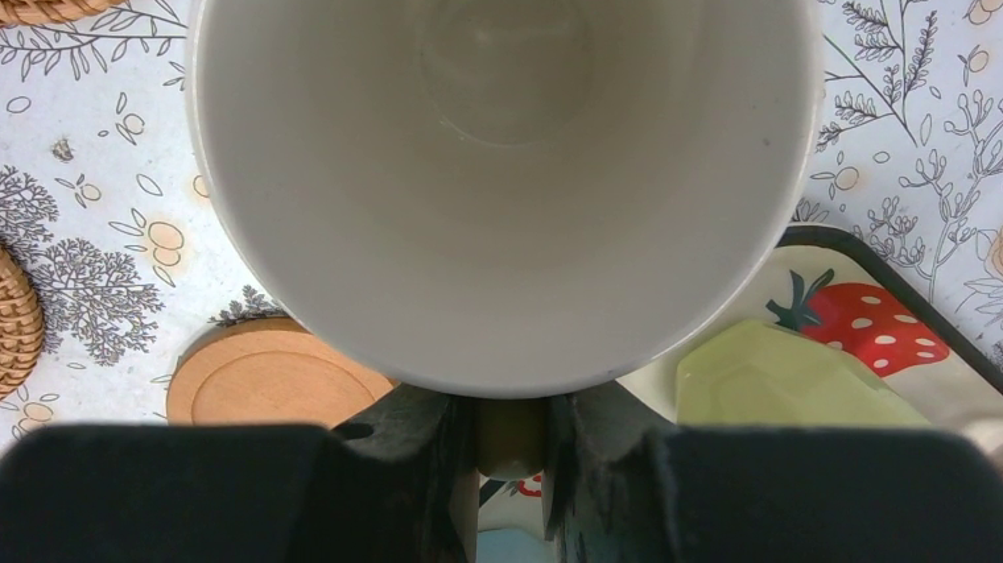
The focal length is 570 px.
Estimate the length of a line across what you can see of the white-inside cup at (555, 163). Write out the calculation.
True size ~ 8.1 cm
Edge pixels: (201, 163), (803, 163)
Size in pixels = 803 - 201 = 602 px
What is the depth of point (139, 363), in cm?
20.9
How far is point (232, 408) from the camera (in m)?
0.217
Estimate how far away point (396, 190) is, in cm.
11.7
